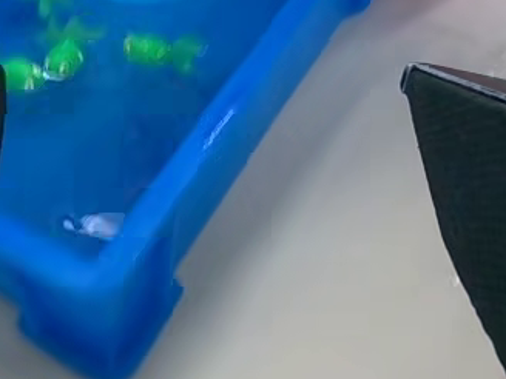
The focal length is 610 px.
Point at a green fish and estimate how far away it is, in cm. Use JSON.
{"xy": [144, 48], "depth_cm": 27.7}
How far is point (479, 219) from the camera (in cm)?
7.8
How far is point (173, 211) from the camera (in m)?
0.161
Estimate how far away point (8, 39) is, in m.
0.291
